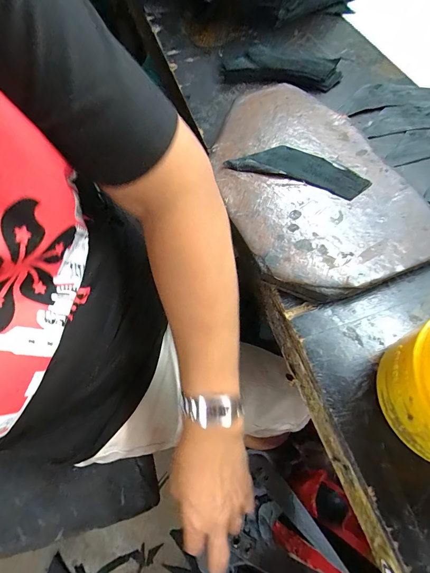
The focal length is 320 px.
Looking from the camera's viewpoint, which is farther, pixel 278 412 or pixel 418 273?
pixel 278 412

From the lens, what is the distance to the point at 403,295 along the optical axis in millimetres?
276

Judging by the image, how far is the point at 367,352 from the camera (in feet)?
0.85

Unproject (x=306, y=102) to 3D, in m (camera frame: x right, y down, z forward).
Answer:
(0.104, -0.210, 0.366)

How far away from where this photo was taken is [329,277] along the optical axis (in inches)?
10.61

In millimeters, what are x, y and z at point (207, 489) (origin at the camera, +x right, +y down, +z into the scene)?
(-7, 179, 283)

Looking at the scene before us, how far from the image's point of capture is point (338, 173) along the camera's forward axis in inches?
12.42

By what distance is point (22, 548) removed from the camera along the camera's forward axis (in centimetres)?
40.4

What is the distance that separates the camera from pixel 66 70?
166mm

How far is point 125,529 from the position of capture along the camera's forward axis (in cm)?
82.5

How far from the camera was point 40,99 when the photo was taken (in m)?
0.17

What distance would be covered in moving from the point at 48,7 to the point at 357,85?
36.4 centimetres

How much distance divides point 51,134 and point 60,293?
100 mm

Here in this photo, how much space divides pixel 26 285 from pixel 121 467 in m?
0.33

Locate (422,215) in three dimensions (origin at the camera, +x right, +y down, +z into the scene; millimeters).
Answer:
(186, -64, 288)

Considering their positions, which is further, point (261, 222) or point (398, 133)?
point (398, 133)

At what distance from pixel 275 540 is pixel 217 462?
0.34 metres

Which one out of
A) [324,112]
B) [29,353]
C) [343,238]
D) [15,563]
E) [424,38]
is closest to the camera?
[29,353]

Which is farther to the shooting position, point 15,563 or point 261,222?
point 15,563

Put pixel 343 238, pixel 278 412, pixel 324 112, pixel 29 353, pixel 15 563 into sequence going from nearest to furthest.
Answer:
pixel 29 353 → pixel 343 238 → pixel 324 112 → pixel 278 412 → pixel 15 563

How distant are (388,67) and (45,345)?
494 millimetres

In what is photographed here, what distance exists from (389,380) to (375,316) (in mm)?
69

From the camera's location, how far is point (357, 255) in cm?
27.4
